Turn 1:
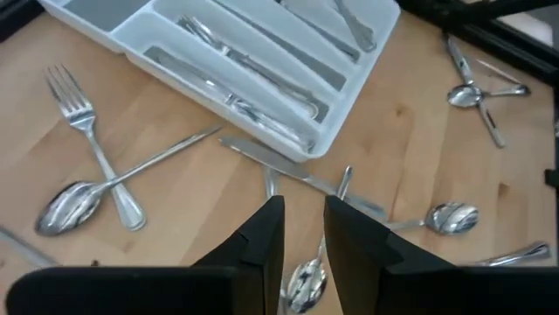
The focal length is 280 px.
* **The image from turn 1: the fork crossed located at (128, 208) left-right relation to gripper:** left
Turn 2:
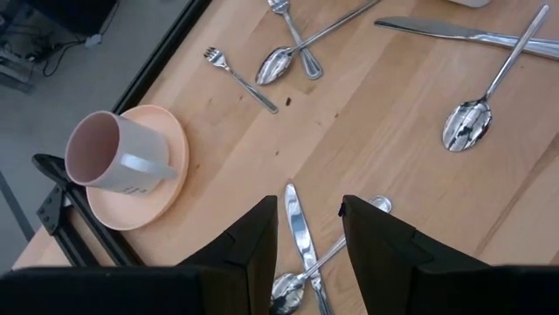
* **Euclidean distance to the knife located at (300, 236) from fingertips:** 21.5 cm
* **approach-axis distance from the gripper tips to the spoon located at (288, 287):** 13.9 cm
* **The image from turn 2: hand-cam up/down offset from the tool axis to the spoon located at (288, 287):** down 17.3 cm
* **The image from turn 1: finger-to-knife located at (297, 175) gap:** 21.7 cm
